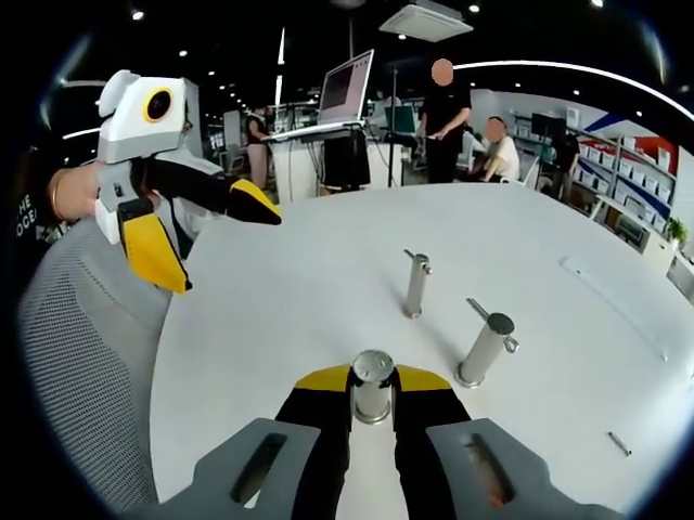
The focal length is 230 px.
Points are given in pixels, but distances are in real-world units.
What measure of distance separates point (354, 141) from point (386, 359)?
0.822 m

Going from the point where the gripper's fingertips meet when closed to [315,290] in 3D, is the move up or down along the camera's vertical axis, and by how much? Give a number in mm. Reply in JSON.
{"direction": "up", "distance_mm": 34}

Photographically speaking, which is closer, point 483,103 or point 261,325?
point 261,325

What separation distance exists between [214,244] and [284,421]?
0.377 meters

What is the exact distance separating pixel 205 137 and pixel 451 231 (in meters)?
5.345

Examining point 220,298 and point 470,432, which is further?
point 220,298

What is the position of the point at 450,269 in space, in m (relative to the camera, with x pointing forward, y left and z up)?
(0.275, -0.112, -0.005)

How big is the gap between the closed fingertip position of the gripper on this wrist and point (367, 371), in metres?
0.024

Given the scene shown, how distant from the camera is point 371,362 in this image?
0.355ft

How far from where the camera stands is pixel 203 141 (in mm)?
3438

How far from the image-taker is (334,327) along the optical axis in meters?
0.201

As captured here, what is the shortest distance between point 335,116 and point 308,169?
0.985m

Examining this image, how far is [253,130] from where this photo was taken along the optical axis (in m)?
2.587

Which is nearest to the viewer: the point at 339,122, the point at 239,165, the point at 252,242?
the point at 252,242

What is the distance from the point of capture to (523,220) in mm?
434

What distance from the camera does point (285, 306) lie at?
0.224 m

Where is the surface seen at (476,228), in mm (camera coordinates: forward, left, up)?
(385, -213, 69)

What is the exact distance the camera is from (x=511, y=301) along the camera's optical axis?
0.723 ft

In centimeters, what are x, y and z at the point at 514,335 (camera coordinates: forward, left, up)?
(18.1, -14.9, -6.9)

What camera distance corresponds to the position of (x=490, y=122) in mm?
1804

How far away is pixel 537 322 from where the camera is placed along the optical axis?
190mm

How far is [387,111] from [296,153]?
2.983ft

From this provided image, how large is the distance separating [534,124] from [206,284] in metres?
4.317

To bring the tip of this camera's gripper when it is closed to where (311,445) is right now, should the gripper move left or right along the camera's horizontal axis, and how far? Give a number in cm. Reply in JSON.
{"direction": "left", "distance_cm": 1.7}

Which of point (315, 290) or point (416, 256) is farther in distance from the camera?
point (315, 290)

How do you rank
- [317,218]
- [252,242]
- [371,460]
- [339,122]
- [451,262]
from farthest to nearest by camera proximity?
[339,122], [317,218], [252,242], [451,262], [371,460]

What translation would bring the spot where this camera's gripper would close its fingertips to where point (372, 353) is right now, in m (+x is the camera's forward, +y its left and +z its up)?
(-0.013, -0.002, 0.016)
